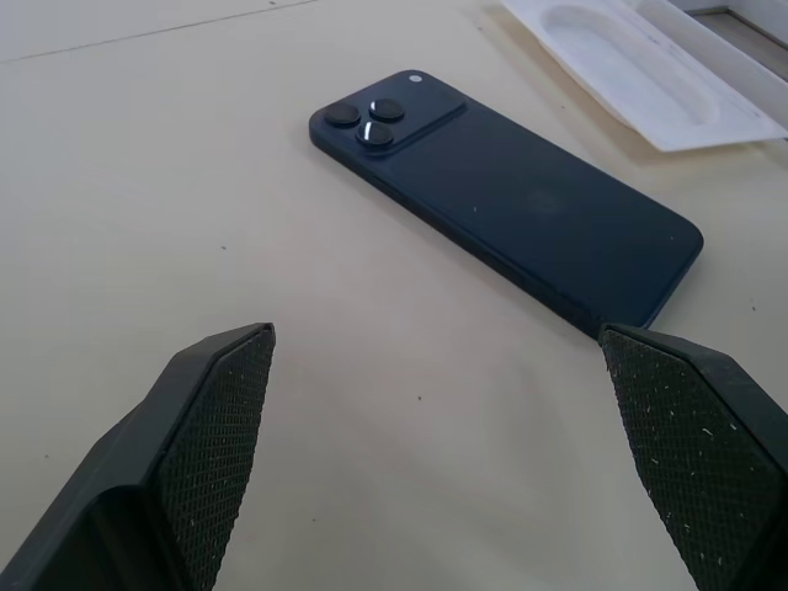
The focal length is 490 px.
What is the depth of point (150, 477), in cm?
5.6
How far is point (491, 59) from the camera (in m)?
0.265
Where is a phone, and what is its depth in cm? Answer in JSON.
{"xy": [521, 224], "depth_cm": 17.7}
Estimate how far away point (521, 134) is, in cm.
21.4
